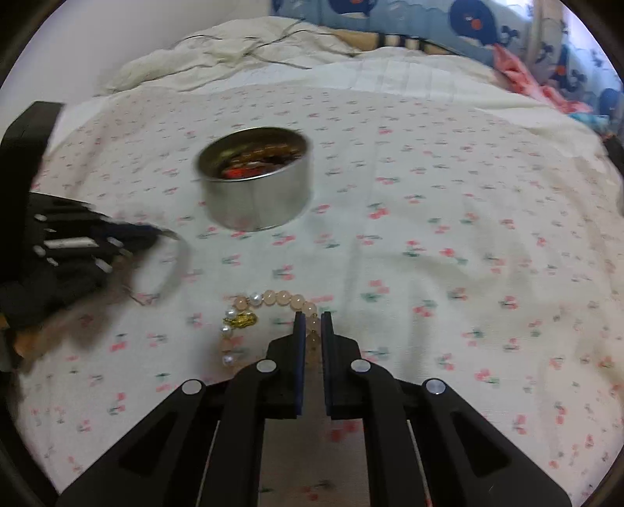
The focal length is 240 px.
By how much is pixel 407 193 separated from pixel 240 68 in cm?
72.6

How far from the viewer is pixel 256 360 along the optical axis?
12.4 centimetres

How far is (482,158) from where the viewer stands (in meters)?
0.22

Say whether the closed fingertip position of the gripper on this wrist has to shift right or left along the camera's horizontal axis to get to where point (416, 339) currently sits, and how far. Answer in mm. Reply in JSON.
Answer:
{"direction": "right", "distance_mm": 57}

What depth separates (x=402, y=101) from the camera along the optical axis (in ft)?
1.00

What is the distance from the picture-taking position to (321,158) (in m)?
0.23

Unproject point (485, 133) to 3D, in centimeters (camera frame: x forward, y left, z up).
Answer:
(25.5, -26.3, 19.4)

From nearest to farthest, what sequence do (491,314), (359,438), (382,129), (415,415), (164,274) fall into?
(415,415) → (359,438) → (491,314) → (164,274) → (382,129)

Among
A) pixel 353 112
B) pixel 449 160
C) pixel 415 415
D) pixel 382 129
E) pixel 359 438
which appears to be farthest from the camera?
pixel 353 112

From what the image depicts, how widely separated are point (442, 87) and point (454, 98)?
41 millimetres

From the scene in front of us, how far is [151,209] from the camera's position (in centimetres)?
19.7

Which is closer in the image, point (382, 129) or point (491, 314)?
point (491, 314)

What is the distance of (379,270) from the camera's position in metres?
0.15

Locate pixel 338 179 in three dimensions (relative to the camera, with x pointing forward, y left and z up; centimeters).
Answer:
(20.7, -2.3, 7.4)

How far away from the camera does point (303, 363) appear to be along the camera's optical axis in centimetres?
8.3

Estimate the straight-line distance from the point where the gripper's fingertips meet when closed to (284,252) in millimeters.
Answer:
57

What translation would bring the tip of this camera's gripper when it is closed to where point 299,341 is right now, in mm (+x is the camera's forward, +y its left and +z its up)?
(-33, 7, 3)

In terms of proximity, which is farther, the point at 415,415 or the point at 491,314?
the point at 491,314

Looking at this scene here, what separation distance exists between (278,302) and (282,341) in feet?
0.16

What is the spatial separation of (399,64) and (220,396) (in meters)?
0.66

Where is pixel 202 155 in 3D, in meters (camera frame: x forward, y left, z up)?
(0.178, 0.096, 0.092)

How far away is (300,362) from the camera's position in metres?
0.08

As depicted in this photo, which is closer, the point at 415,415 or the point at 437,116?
the point at 415,415

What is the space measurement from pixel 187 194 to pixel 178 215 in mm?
30

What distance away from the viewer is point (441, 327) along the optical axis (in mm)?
123

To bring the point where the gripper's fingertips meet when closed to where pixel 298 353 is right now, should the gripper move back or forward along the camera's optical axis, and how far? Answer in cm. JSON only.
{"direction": "back", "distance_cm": 4.1}

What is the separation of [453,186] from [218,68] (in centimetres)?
77.3
